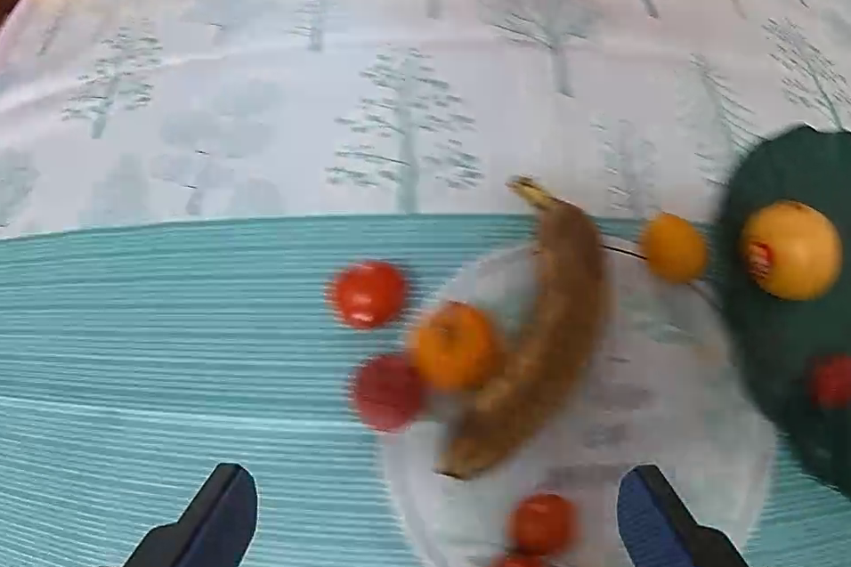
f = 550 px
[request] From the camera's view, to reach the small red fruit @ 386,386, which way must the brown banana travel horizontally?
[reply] left
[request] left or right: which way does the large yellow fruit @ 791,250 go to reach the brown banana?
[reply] left
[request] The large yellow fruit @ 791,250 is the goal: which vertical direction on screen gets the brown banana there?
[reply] up
